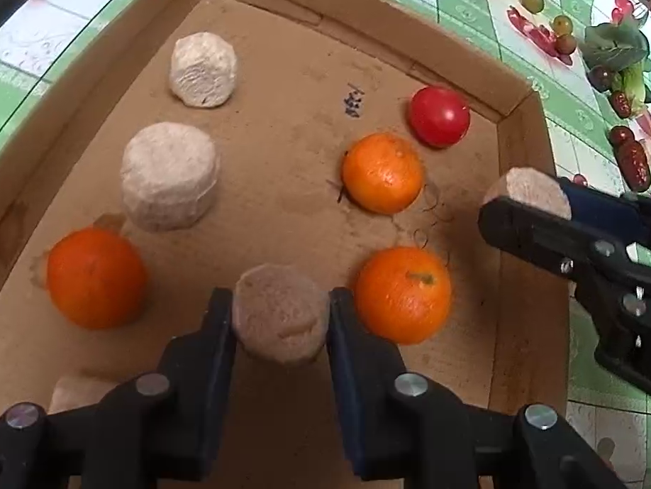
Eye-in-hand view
Operator: Please report the distance between the lens and the tan puck. Use m. Leave out the unit.
Robot: 0.099
Operator: Please work out how wide the tan puck is. Use m. Leave out the unit.
Robot: 0.023
Operator: What is the Euclidean distance between the cardboard tray at (528, 326) and the tan puck at (278, 322)? Use m. Leave out the unit.
Robot: 0.123
